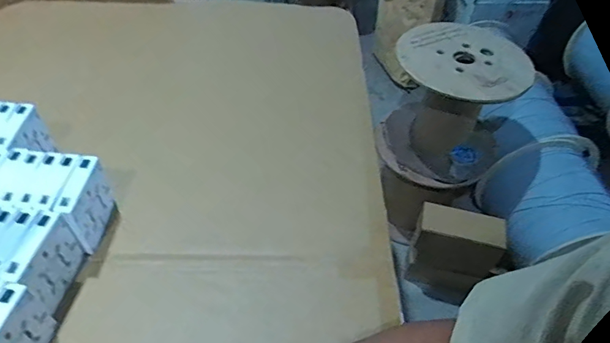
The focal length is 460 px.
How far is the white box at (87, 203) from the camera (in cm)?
55.7
